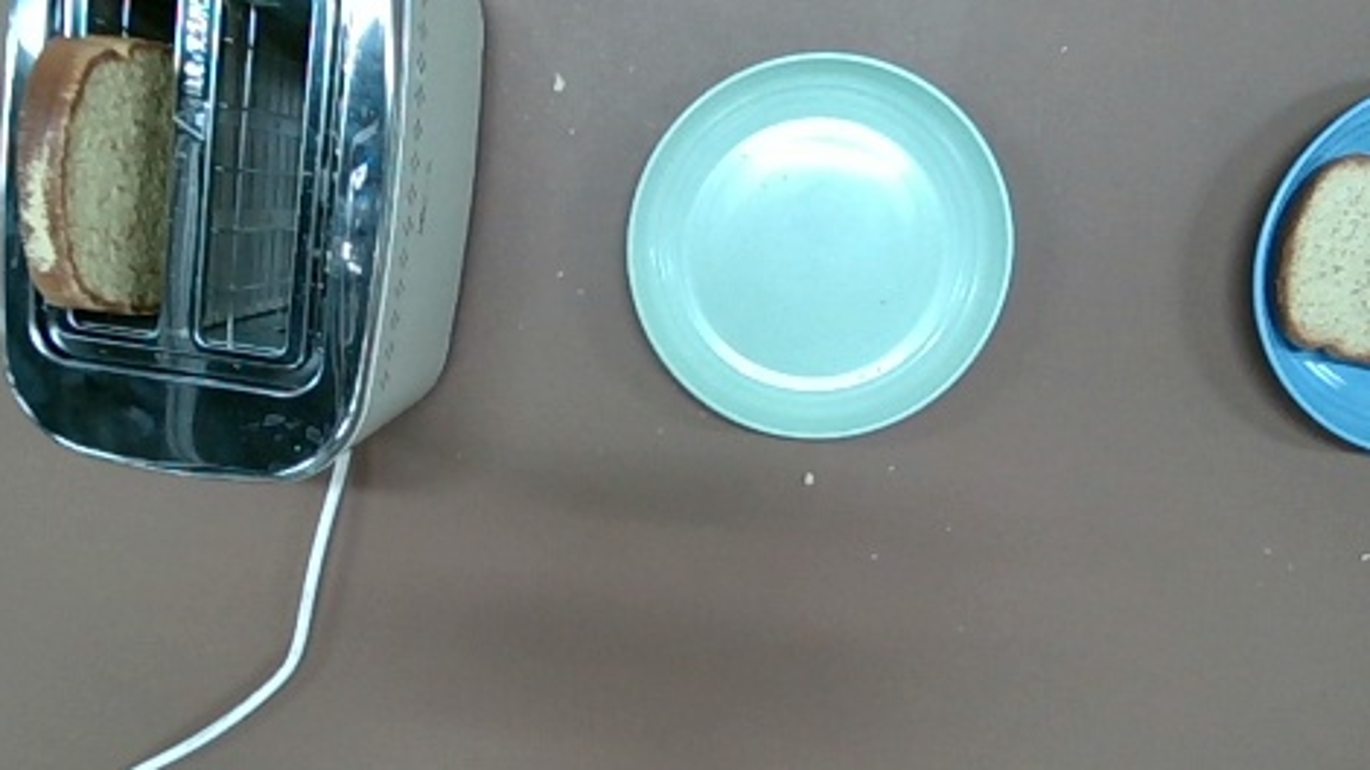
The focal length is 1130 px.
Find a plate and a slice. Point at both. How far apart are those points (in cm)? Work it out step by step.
Plate: pixel (820, 217), depth ≈ 59.9 cm
Slice: pixel (94, 138), depth ≈ 41.0 cm
Offset in the image plane ≈ 29.6 cm
Depth offset = 59.9 - 41.0 = 18.9 cm
Straight-line distance = sqrt(offset in the image plane^2 + depth offset^2) = sqrt(29.6^2 + 18.9^2) = 35.1 cm
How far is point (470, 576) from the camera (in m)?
0.65
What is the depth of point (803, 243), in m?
0.60
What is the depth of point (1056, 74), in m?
0.58
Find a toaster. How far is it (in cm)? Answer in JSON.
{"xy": [316, 21], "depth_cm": 42.2}
